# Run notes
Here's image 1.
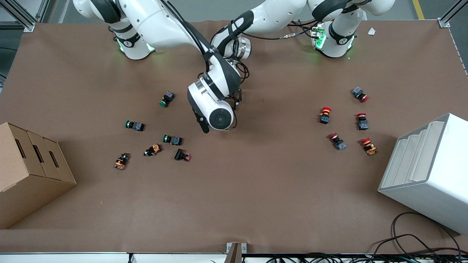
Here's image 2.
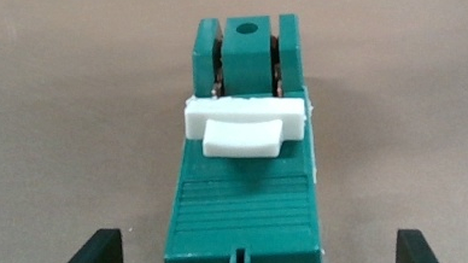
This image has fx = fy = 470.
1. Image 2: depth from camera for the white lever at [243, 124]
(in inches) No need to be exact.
6 in
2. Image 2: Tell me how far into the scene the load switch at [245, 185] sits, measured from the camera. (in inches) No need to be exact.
6 in
